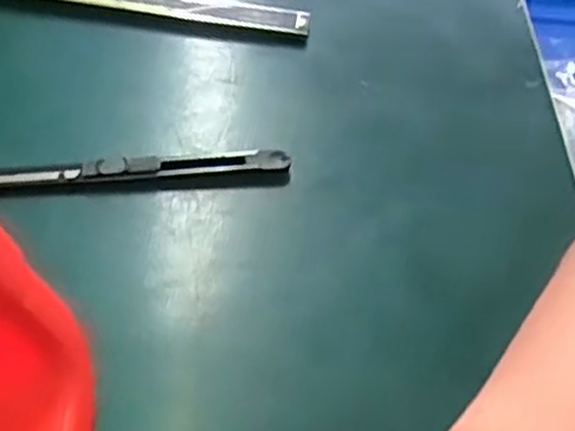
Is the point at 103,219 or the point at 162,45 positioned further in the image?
the point at 162,45

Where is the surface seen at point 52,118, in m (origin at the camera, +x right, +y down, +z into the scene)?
(-0.109, -0.045, 0.357)

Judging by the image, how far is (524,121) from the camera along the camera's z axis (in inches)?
14.24

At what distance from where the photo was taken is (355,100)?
0.368 m

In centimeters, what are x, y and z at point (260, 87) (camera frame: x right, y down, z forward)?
(-1.3, -6.0, 36.9)

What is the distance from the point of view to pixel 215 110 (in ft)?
1.173

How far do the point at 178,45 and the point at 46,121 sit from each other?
0.075 m

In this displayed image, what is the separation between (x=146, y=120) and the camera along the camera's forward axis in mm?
365

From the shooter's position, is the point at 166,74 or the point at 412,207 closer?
the point at 412,207

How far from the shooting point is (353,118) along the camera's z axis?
1.180 feet

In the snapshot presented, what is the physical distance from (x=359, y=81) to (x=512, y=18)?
0.095 meters

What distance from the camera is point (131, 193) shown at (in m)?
0.325

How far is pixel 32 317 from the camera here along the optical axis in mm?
236

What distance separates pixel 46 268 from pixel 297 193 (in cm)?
10.8

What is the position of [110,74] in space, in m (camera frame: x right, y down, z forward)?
(-0.085, -0.068, 0.372)

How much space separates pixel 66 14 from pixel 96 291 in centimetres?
15.0

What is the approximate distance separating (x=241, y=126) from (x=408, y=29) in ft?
0.345

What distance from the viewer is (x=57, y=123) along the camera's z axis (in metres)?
0.357

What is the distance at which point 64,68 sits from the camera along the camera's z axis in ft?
1.209

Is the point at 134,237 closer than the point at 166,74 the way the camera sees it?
Yes

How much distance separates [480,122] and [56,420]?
22.5 centimetres
